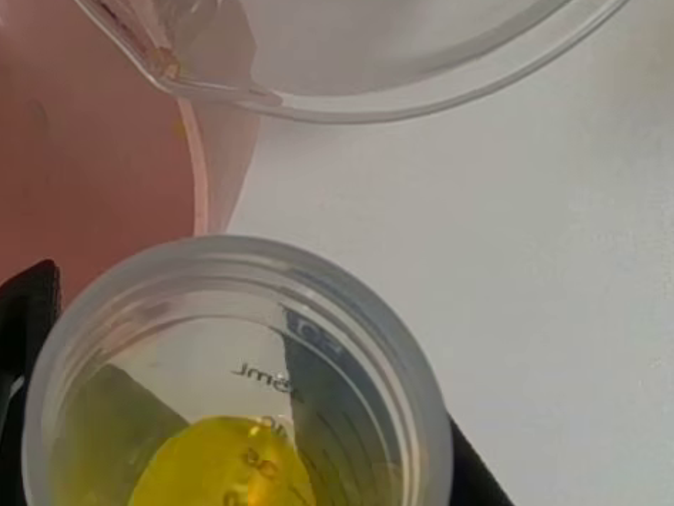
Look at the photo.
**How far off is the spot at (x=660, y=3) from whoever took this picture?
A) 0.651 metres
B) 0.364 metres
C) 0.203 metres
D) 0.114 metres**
C

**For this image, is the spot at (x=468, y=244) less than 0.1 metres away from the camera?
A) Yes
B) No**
B

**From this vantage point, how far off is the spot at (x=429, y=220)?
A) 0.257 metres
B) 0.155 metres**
A

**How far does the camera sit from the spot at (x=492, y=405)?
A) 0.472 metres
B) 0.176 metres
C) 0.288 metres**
C

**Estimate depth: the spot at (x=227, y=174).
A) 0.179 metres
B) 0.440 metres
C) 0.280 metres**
A

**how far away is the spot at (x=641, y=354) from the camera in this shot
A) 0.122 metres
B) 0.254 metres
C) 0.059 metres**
B

